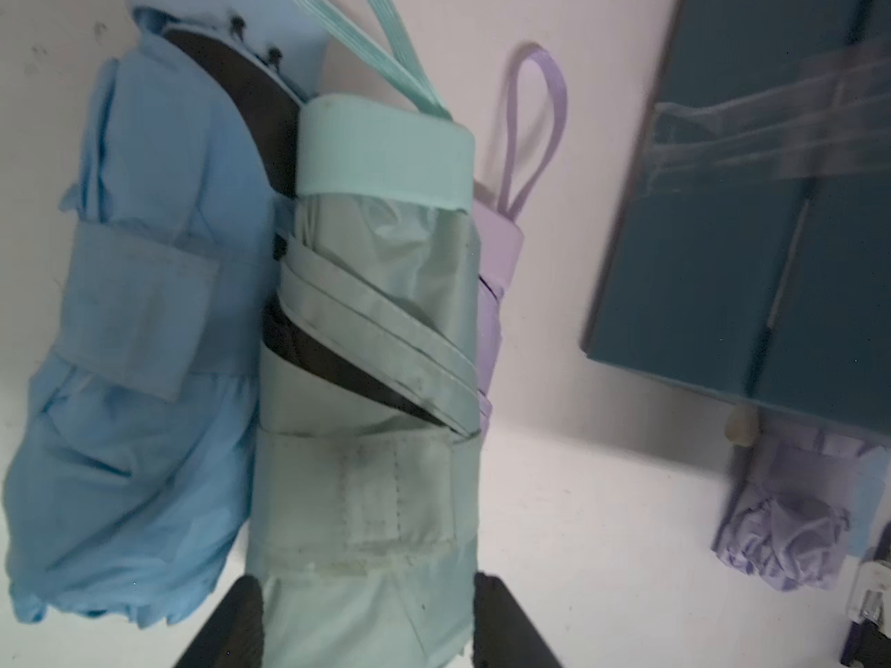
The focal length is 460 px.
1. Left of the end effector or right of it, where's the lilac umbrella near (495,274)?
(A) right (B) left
A
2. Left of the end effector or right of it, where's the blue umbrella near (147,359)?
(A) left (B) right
A
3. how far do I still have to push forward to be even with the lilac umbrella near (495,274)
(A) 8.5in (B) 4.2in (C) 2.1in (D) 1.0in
B
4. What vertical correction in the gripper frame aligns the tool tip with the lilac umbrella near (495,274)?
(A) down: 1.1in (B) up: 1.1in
B
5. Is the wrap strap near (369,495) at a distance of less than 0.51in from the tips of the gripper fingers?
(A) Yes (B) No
B
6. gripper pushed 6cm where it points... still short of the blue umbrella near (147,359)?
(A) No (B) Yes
A
